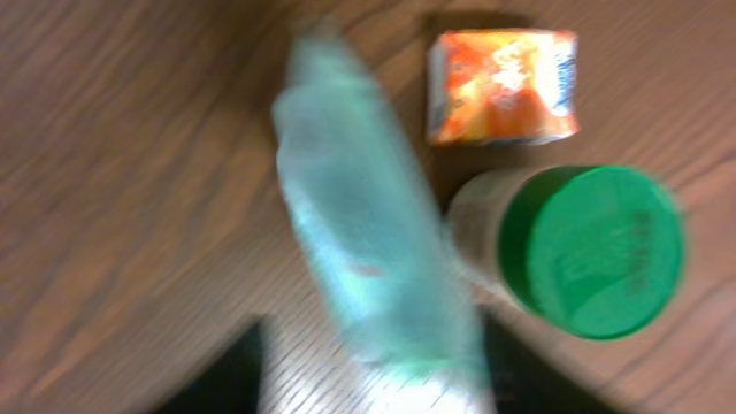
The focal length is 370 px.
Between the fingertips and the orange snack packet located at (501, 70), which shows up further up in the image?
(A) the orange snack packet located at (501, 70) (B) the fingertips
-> A
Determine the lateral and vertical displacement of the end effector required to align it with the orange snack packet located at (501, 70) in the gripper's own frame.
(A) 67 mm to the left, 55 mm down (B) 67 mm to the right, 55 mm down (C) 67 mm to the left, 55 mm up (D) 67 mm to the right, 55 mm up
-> D
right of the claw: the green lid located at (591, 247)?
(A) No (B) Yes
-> B
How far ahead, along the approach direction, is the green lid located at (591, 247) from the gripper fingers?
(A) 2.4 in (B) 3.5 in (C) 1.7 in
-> C
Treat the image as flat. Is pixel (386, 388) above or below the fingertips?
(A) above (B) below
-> B
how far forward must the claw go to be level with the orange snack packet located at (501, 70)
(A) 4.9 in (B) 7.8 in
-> A
